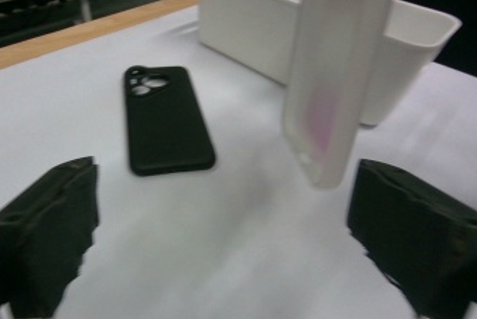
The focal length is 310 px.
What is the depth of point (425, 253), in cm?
6.6
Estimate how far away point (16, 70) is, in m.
0.37
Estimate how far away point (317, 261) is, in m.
0.22
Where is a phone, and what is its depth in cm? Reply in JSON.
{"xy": [171, 148], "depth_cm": 27.6}
